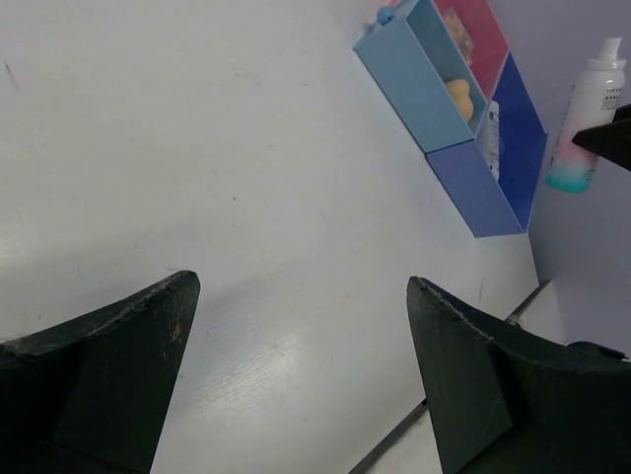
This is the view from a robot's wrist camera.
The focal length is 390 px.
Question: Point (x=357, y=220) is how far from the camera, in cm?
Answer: 41.8 cm or so.

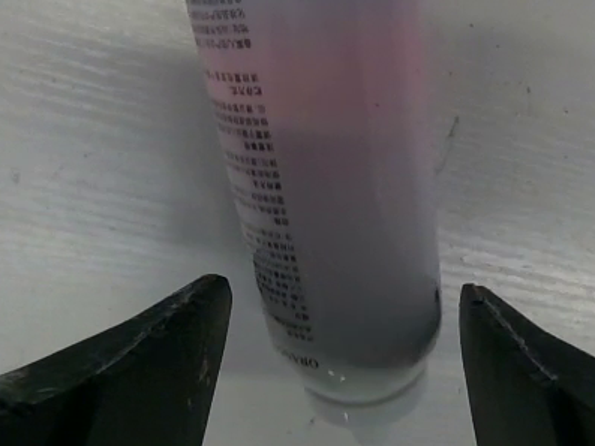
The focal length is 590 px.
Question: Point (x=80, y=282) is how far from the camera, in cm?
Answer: 16.9 cm or so.

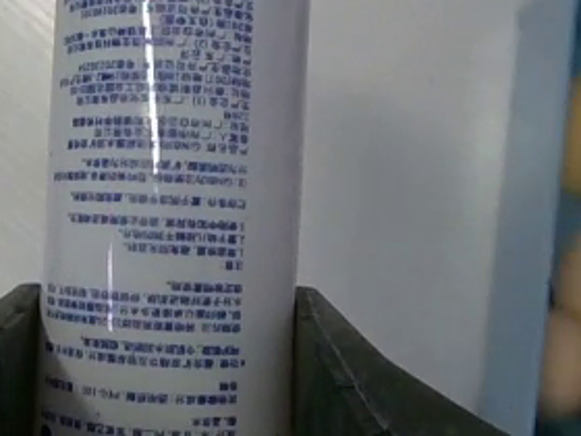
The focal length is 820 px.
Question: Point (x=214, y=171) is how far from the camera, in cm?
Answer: 12.1 cm or so.

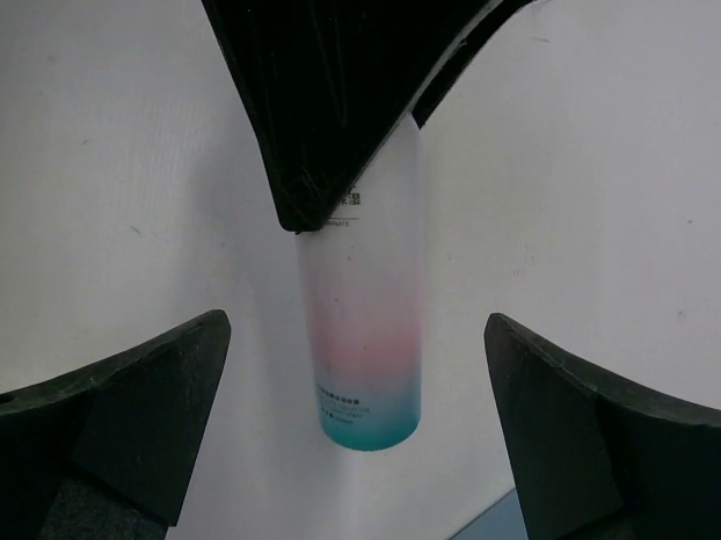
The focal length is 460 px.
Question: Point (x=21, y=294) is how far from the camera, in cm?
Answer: 26.4 cm or so.

